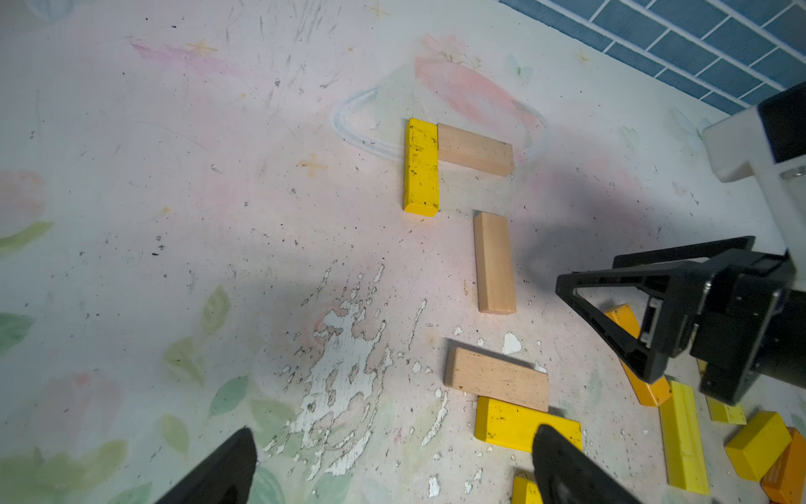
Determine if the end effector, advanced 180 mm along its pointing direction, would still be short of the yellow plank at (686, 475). no
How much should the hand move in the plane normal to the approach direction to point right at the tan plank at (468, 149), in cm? right by 7.6 cm, then up by 6.0 cm
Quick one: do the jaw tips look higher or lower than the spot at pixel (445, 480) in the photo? higher
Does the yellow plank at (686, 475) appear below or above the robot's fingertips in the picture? below
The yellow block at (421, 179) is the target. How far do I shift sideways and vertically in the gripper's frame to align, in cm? right by 2.5 cm, then up by 4.0 cm
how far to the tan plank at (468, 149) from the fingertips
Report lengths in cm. about 26.3 cm
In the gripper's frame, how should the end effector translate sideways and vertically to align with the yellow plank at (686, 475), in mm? right by 267 mm, then down by 182 mm
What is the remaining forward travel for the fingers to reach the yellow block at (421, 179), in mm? about 202 mm
